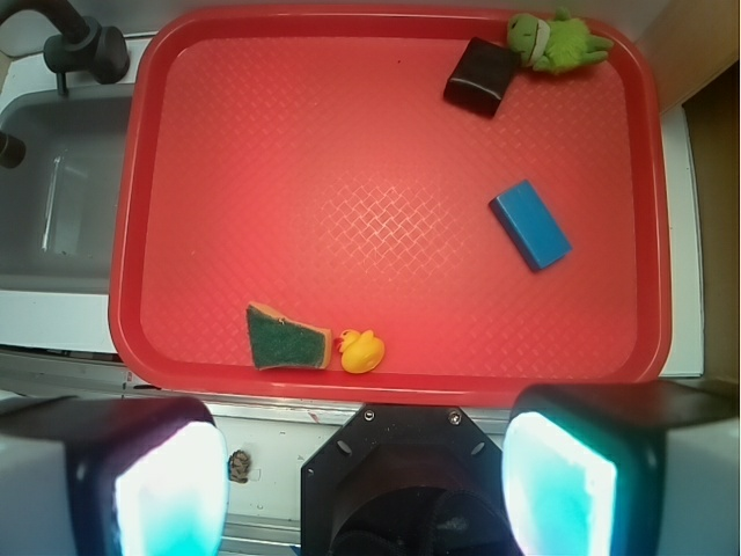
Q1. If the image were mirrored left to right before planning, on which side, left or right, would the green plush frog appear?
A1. left

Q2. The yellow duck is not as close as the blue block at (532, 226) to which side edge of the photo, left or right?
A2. right

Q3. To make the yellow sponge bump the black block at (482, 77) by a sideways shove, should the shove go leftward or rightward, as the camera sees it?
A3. rightward

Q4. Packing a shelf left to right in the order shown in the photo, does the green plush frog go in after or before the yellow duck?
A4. after

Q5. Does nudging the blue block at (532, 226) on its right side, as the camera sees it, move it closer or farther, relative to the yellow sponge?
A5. closer

